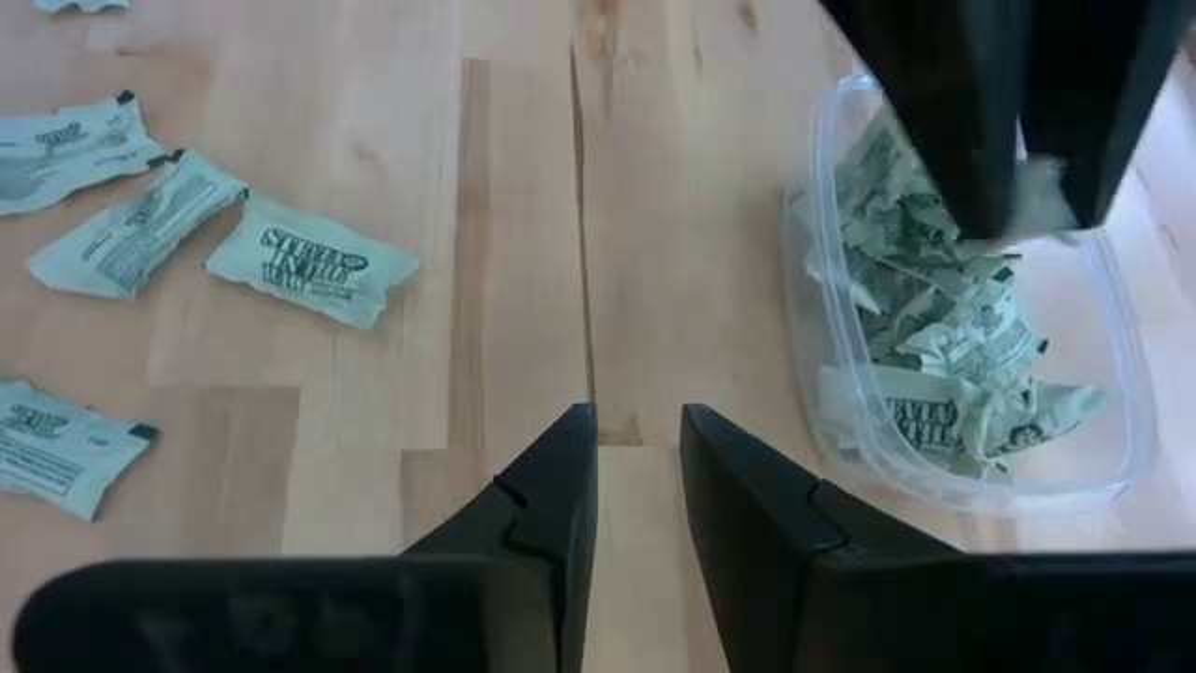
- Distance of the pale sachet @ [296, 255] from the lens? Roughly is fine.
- Approximately 19 centimetres
